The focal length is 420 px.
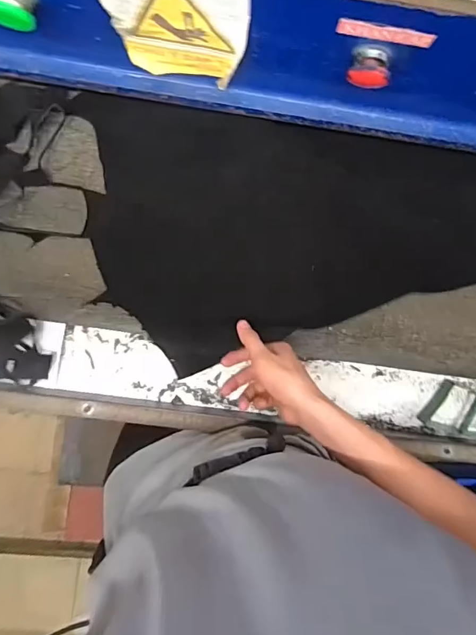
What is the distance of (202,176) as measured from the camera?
534 mm

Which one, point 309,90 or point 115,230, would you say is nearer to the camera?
point 309,90

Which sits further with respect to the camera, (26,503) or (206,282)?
(26,503)

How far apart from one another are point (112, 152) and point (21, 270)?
0.652 ft

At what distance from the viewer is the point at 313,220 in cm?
54.7

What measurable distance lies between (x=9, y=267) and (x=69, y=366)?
156 millimetres

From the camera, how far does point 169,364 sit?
0.63m

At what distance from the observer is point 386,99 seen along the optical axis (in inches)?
16.61

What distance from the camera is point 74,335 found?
2.063 feet

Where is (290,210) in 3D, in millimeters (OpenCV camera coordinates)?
(72, -146, 544)

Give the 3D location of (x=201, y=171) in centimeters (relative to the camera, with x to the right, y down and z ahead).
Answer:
(-4.6, -19.4, 53.1)

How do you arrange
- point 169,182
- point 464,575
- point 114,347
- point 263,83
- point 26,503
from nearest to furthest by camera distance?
point 464,575
point 263,83
point 169,182
point 114,347
point 26,503

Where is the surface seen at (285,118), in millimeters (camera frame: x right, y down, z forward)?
(59, -245, 478)

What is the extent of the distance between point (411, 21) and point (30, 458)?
6.177 feet

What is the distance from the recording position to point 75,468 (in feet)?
5.06

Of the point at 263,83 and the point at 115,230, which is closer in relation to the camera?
the point at 263,83

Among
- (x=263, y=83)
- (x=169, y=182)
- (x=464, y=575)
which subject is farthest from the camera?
(x=169, y=182)

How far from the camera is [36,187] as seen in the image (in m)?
0.57

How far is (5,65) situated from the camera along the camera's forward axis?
47.5 cm

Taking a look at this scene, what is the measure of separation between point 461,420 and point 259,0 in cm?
60.3

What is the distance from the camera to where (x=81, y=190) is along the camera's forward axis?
57.3 cm

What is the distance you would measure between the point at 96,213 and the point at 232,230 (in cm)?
18.4

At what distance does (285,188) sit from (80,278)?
30.1 cm
